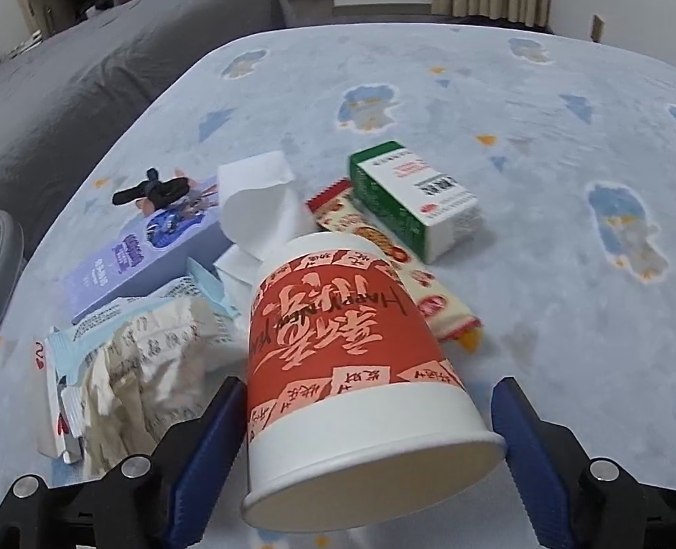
Query: Where in the image can you see the white tissue?
Result: x=260, y=216
Query: The spot at pixel x=665, y=477 is it farther from camera than the spot at pixel x=160, y=6?
Result: No.
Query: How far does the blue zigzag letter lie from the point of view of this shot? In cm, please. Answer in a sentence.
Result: I can't see the blue zigzag letter here.
